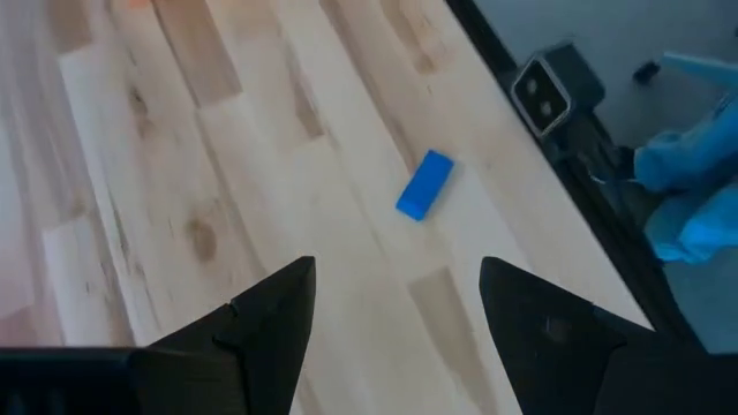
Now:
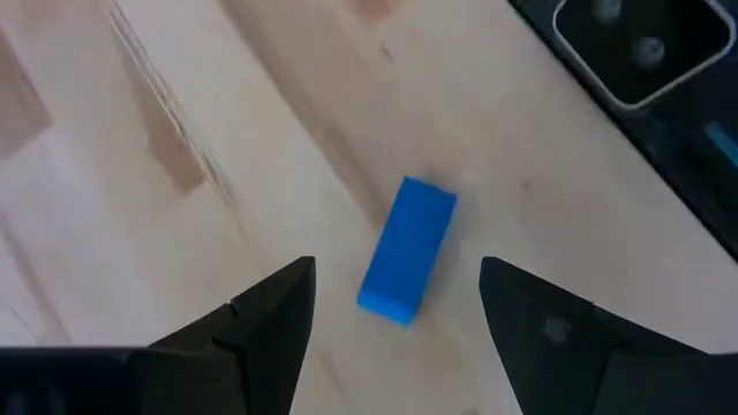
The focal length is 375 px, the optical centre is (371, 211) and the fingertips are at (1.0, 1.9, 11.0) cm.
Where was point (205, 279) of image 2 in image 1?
[315, 184]
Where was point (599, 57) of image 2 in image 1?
[529, 108]
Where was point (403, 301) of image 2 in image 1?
[421, 205]
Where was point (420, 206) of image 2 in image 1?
[436, 162]
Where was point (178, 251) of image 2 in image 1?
[302, 167]
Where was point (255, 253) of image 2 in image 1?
[344, 174]
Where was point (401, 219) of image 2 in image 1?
[424, 170]
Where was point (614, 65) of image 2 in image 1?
[537, 114]
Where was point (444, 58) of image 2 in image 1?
[458, 98]
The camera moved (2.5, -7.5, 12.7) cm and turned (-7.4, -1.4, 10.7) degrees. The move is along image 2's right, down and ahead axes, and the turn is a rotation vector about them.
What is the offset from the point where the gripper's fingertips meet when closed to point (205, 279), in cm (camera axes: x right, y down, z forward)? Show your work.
In image 1: (315, 184)
Lens distortion: small
With the camera's turn undone = (315, 184) rotated by (7.4, 1.4, -10.7) degrees = (315, 145)
Parallax in y = 145 - 279 = -134 px
Pixels from centre = 145 - 211 = -66 px
Depth = (focal length * move down - pixels from centre * move ahead) / parallax = (375 * (-7.5) - (-66) * 12.7) / (-134) = (-2812.5 - (-838.2)) / (-134) = -1974.3 / (-134) = 14.7 cm
Right of the camera = (x - centre x) * depth / focal length = (205 - 371) * 14.7 / 375 = -6.5 cm
Down from the camera = (y - centre y) * depth / focal length = (279 - 211) * 14.7 / 375 = 2.7 cm
Offset = (right, down, depth) - fingertips = (-6.5, 2.7, 14.7) - (1.0, 1.9, 11.0) = (-7.5, 0.8, 3.7) cm
Would closing now pinch that exact spot? no
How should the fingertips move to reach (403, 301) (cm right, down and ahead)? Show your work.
In image 1: (421, 205)
Lens distortion: small
With the camera's turn undone = (421, 205) rotated by (7.4, 1.4, -10.7) degrees = (424, 146)
Parallax in y = 146 - 301 = -155 px
Pixels from centre = 146 - 211 = -65 px
Depth = (focal length * move down - pixels from centre * move ahead) / parallax = (375 * (-7.5) - (-65) * 12.7) / (-155) = (-2812.5 - (-825.5)) / (-155) = -1987 / (-155) = 12.8 cm
Right of the camera = (x - centre x) * depth / focal length = (403 - 371) * 12.8 / 375 = 1.1 cm
Down from the camera = (y - centre y) * depth / focal length = (301 - 211) * 12.8 / 375 = 3.1 cm
Offset = (right, down, depth) - fingertips = (1.1, 3.1, 12.8) - (1.0, 1.9, 11.0) = (0.1, 1.2, 1.8) cm
Would closing now pinch that exact spot? maybe
